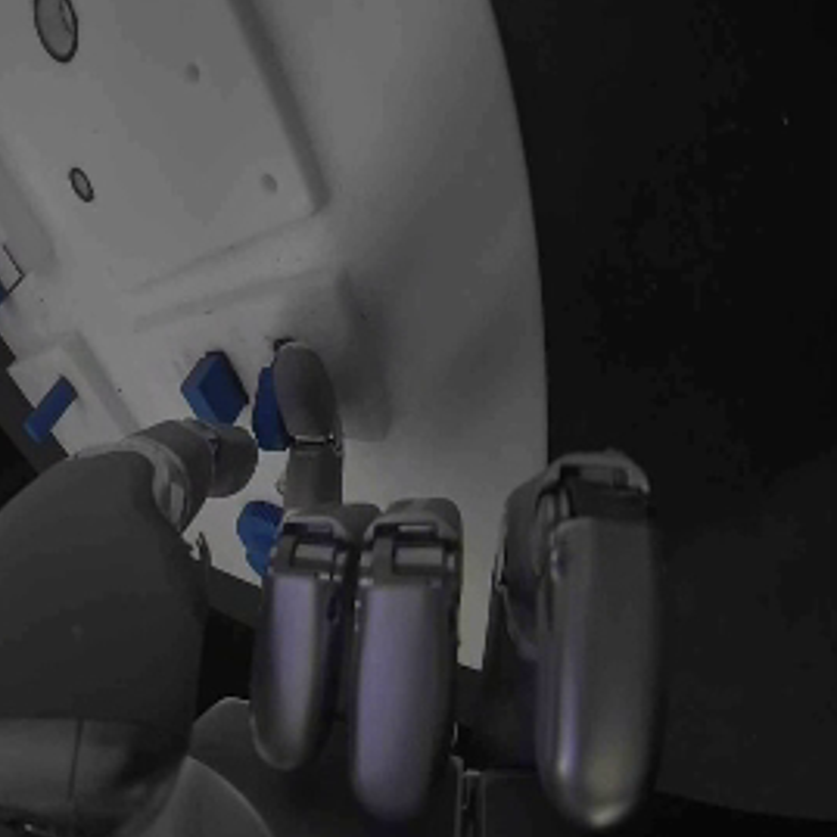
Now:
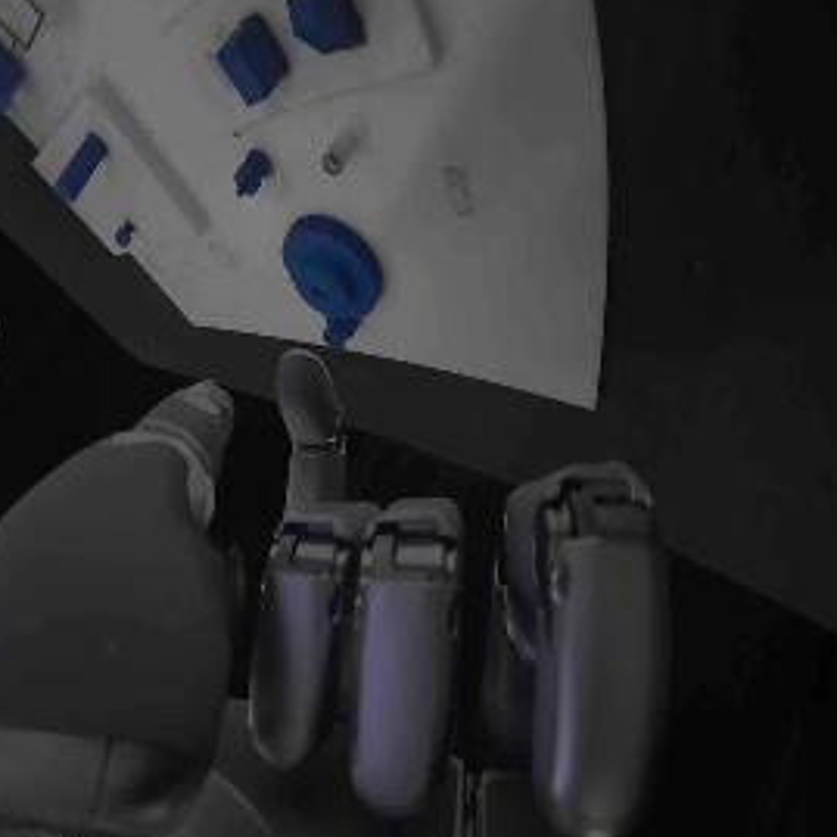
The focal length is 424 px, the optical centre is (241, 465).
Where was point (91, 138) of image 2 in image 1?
[63, 382]
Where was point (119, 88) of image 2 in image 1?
[93, 348]
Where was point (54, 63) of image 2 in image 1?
[34, 302]
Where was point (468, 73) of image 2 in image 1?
[416, 440]
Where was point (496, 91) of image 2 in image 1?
[441, 458]
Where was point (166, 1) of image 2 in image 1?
[140, 299]
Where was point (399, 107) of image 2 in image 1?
[350, 451]
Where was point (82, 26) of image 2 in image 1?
[62, 284]
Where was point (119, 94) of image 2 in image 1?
[92, 353]
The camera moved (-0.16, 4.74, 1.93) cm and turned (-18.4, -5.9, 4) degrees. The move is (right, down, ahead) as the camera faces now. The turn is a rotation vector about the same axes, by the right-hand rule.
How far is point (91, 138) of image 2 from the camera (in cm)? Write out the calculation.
In image 1: (63, 382)
Lens distortion: too large to triangulate
Depth by eye ≈ 22.8 cm
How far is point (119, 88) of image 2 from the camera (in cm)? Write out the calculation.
In image 1: (93, 348)
Lens distortion: too large to triangulate
Depth by eye ≈ 20.2 cm
